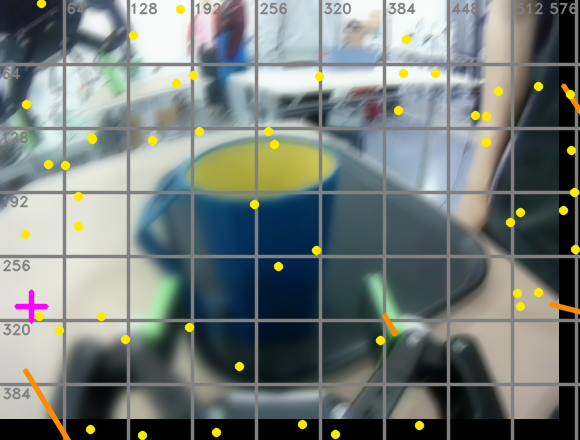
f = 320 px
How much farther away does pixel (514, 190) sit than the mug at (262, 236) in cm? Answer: 17.1 centimeters
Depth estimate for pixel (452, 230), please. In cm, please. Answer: 28.6 centimeters
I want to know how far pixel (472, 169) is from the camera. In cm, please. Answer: 40.9 centimeters
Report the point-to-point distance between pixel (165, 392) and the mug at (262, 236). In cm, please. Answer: 8.1 centimeters
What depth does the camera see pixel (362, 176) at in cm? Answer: 39.9 centimeters
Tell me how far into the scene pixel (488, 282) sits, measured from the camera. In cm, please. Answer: 23.2 centimeters
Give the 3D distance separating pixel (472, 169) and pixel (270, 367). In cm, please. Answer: 40.6 centimeters
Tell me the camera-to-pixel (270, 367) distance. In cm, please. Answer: 18.6 centimeters
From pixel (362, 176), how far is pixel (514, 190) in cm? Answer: 20.1 centimeters
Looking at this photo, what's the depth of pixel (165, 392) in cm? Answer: 7.2 centimeters
